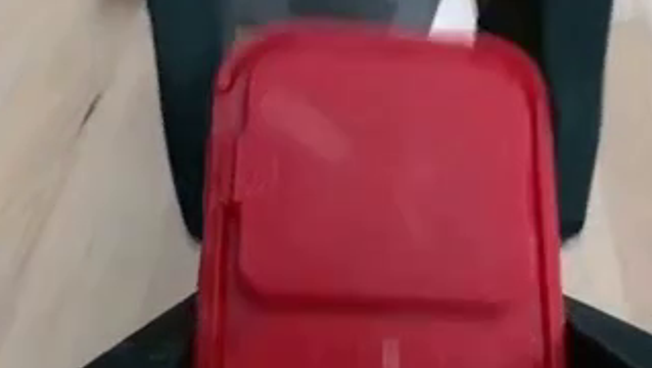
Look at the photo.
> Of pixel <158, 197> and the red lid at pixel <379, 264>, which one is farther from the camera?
pixel <158, 197>
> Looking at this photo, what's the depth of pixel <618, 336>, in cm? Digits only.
9
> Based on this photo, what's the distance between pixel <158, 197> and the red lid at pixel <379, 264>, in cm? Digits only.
22
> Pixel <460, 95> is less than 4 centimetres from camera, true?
no
